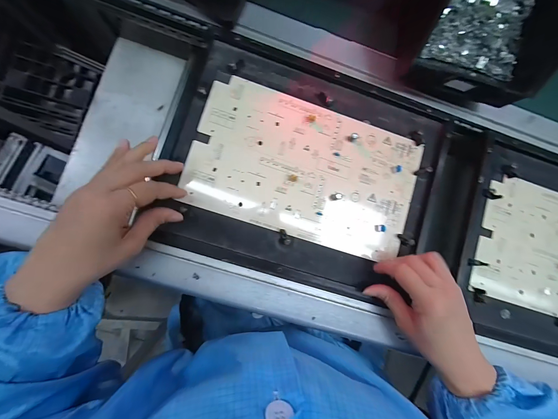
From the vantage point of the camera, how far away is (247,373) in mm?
202

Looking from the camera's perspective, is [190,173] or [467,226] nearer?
[190,173]

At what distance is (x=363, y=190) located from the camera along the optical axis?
1.103 feet

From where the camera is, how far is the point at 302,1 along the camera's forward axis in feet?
1.115

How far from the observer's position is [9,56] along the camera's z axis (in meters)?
0.791

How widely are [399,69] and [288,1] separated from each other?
173 millimetres

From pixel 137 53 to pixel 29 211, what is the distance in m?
0.287

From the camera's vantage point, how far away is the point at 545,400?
237 mm

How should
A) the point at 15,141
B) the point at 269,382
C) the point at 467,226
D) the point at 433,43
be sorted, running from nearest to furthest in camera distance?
the point at 269,382 → the point at 433,43 → the point at 467,226 → the point at 15,141

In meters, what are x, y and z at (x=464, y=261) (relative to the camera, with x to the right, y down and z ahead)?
(0.249, 0.070, 0.338)

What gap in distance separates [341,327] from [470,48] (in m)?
0.385

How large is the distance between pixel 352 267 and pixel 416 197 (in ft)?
0.431

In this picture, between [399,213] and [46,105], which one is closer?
[399,213]

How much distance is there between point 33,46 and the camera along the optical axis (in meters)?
0.792

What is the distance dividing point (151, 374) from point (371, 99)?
0.421 metres

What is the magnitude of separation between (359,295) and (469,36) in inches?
13.96

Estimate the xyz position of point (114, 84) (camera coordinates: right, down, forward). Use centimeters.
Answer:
(-26.0, -19.7, 39.7)

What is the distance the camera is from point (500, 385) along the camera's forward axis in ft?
0.816

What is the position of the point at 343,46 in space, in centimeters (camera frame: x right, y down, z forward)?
(8.8, -22.4, 34.6)

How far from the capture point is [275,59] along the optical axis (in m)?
0.333

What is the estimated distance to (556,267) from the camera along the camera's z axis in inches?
13.97

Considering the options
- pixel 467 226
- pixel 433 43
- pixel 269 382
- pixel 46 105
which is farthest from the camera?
pixel 46 105

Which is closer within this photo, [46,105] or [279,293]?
[279,293]
